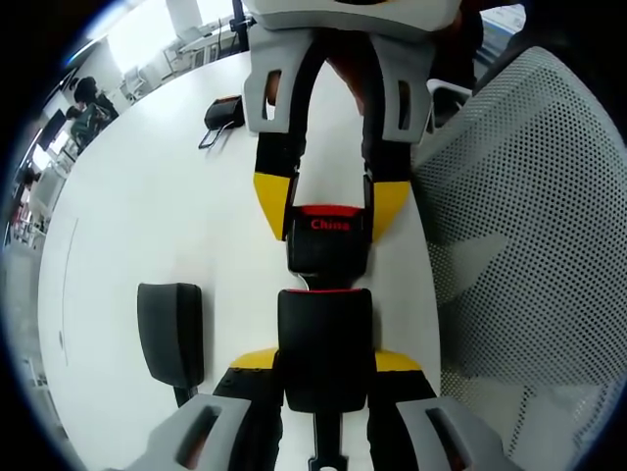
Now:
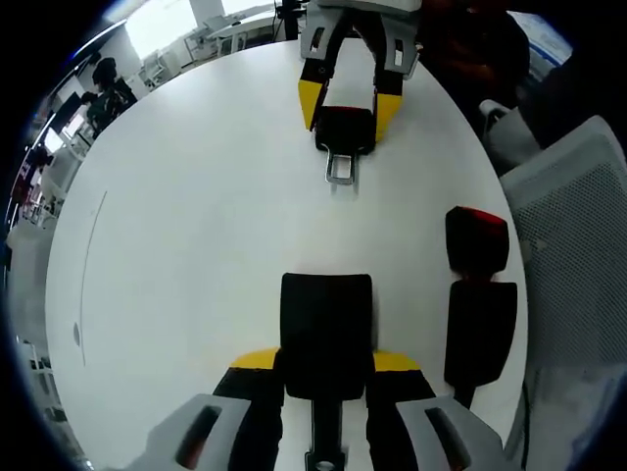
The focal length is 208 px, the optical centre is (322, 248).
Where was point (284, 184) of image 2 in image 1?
[172, 204]
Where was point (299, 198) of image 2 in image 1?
[178, 215]
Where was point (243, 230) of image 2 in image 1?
[144, 244]
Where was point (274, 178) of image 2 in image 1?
[167, 199]
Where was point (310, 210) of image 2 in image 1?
[182, 224]
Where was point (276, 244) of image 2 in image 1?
[160, 255]
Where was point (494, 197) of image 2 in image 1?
hidden
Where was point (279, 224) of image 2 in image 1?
[163, 238]
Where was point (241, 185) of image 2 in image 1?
[148, 208]
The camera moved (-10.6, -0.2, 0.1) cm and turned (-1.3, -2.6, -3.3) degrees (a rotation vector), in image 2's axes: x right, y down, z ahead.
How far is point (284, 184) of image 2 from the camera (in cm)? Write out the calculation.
Match in image 1: (172, 204)
Lens distortion: too large to triangulate
Depth ≈ 16.5 cm
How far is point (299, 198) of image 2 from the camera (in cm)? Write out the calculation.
Match in image 1: (178, 215)
Lens distortion: too large to triangulate
Depth ≈ 16.0 cm
